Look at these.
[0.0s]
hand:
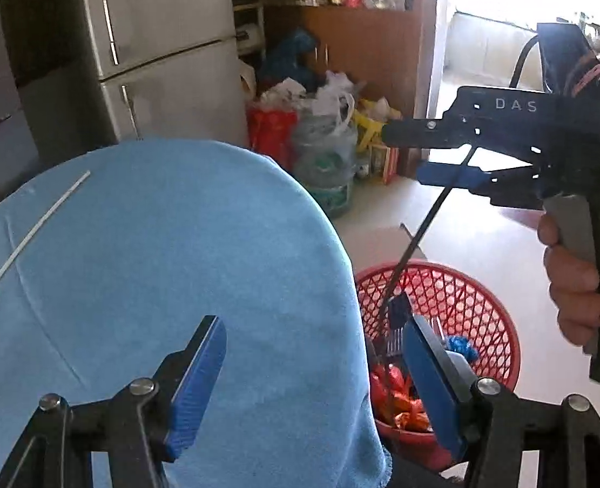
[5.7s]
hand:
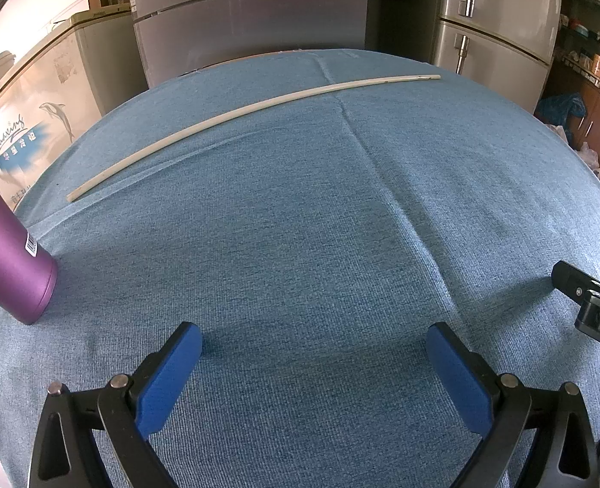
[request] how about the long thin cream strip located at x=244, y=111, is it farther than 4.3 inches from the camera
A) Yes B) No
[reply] A
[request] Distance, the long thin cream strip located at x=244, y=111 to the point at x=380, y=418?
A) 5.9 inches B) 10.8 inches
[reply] B
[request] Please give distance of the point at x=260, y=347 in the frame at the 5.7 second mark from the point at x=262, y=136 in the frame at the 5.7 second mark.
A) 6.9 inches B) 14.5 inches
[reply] A
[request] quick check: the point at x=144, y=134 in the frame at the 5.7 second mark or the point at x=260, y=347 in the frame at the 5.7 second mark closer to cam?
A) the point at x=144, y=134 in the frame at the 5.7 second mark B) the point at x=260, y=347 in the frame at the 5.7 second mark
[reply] B
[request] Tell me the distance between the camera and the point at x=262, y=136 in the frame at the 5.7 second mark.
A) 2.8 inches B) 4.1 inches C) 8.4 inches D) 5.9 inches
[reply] C
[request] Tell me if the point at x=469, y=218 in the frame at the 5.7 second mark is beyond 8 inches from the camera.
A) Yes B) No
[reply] B
